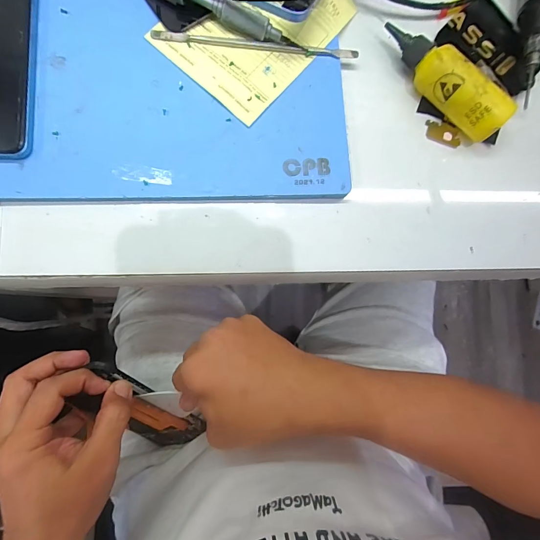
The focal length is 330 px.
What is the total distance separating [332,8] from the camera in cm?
27.1

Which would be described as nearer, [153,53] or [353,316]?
[153,53]

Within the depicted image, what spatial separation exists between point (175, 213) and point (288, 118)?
11.6 centimetres

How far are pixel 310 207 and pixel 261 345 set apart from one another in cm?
11.5

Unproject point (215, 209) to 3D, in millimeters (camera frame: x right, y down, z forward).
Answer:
(-42, -47, 251)

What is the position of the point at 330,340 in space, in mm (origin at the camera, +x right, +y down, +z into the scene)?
(87, 101, 467)

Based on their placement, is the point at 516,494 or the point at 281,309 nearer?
the point at 516,494

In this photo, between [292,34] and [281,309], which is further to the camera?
[281,309]

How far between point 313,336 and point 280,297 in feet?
1.810

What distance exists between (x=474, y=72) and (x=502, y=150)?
78mm

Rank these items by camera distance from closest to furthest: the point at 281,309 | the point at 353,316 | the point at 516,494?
the point at 516,494
the point at 353,316
the point at 281,309

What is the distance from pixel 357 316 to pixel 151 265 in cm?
32.3

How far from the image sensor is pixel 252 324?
27.6cm

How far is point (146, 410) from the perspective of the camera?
0.992 feet

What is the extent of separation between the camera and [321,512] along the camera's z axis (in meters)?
0.241

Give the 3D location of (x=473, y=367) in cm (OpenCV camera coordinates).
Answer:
(68.3, 32.7, 109.2)

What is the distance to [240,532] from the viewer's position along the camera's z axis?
232 millimetres

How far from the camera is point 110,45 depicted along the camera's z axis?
24.9cm

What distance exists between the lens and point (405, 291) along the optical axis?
0.469 m

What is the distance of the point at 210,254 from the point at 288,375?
0.106 metres

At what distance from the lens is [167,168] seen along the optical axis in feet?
0.794

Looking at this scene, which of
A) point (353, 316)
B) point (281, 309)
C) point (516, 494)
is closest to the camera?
point (516, 494)

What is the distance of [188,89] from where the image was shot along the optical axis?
250mm
